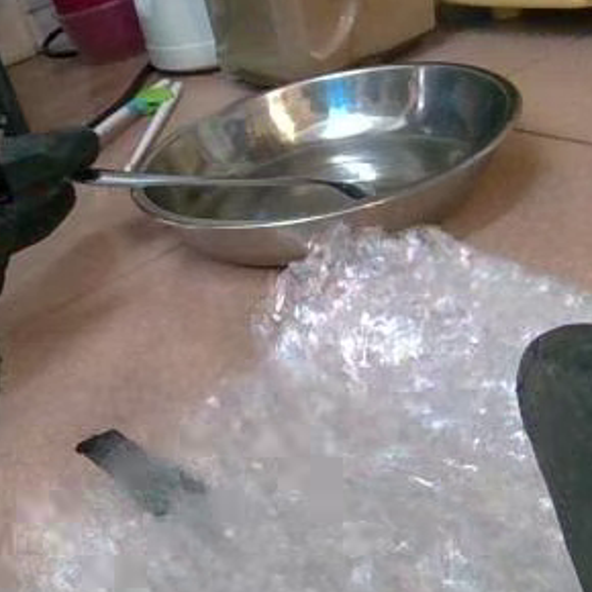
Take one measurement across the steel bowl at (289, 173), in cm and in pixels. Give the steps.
Actual size ≈ 14.8 cm
Edges: (147, 214), (520, 108)
Size in the image = √((520 − 147)² + (214 − 108)²) = 388 px
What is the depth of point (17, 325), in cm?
34.0
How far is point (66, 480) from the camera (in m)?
0.241
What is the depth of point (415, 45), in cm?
48.9
